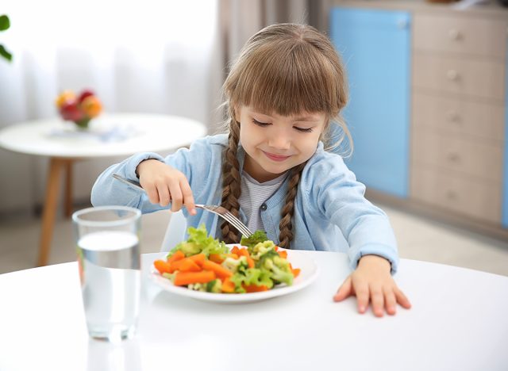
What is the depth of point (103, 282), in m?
1.028
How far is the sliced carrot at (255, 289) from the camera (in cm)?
113.4
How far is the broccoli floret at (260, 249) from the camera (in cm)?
117.9
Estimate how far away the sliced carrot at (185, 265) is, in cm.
114.7
